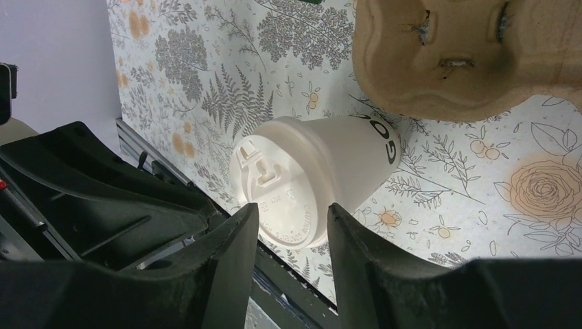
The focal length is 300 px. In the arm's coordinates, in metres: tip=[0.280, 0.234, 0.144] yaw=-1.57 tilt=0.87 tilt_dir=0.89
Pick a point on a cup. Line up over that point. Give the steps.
Cup: pixel (308, 164)
Spot straight below the gripper: (343, 177)
Offset right in the picture ≈ -0.005 m
Offset up in the picture ≈ 0.014 m
Picture right, in the arm's axes = (cos(yaw), sin(yaw)) = (cos(-1.57), sin(-1.57)) = (0.001, -1.000)
Picture up, in the arm's axes = (-sin(yaw), cos(yaw)) = (1.000, 0.001)
Move = offset right × picture right + offset up × picture up = -0.005 × (0.001, -1.000) + 0.014 × (1.000, 0.001) = (0.014, 0.005) m
Target = tip + move = (0.280, 0.234) + (0.014, 0.005) = (0.294, 0.239) m
Length of the move = √(0.014² + 0.005²) = 0.015 m
Lined up before the move (within 0.02 m)? 0.015 < 0.02, so yes
